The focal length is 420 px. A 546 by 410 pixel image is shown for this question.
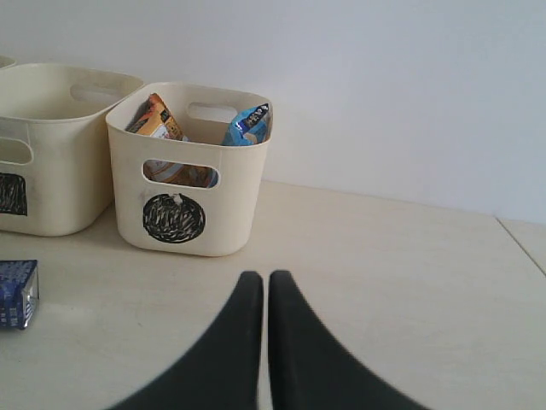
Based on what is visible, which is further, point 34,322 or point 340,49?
point 340,49

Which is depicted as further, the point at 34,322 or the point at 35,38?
the point at 35,38

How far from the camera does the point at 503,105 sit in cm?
61.9

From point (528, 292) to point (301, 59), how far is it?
42.3 centimetres

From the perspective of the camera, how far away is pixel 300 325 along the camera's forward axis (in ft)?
0.283

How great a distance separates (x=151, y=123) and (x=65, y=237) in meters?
0.164

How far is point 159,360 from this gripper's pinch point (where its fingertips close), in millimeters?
272

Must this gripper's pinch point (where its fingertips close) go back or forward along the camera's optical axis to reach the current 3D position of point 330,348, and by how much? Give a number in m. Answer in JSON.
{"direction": "back", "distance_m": 0.042}

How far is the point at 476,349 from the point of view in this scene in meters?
0.411

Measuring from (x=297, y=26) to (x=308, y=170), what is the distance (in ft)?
0.732

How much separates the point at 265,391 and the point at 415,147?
455mm

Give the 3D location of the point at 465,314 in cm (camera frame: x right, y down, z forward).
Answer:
(20.9, 13.7, 45.8)

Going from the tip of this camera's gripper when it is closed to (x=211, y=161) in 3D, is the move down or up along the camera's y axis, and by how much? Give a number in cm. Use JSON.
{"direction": "up", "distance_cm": 5.7}

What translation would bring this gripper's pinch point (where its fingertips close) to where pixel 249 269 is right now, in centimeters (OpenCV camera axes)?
(-2.4, 6.2, 35.8)

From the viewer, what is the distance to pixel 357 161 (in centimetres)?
67.8

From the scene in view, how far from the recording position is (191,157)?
41.6 centimetres

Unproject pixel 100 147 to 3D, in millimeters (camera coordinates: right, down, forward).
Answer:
(-192, -45, 476)

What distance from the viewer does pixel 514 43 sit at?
58.1 centimetres

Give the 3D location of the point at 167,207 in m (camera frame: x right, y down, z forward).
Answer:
(-0.111, 0.021, 0.449)

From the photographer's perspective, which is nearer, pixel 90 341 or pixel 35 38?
pixel 90 341

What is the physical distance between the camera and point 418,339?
0.414 metres

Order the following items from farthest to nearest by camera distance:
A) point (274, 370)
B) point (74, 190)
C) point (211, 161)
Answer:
point (74, 190), point (211, 161), point (274, 370)

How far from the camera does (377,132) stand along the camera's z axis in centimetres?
65.3

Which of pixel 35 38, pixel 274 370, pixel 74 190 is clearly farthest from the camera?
pixel 35 38

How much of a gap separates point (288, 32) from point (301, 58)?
41 millimetres

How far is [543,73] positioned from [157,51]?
0.552 meters

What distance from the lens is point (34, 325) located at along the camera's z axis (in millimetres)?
366
